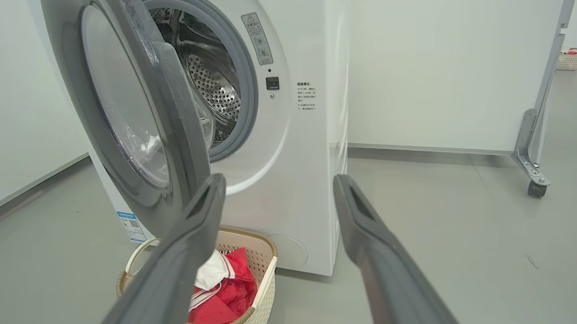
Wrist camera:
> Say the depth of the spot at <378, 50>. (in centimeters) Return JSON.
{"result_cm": 99.2}
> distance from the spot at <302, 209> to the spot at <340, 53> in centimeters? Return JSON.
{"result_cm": 33.1}
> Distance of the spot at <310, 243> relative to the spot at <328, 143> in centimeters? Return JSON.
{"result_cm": 25.0}
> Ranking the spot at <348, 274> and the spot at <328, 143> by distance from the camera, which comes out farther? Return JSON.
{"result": "spot at <348, 274>"}
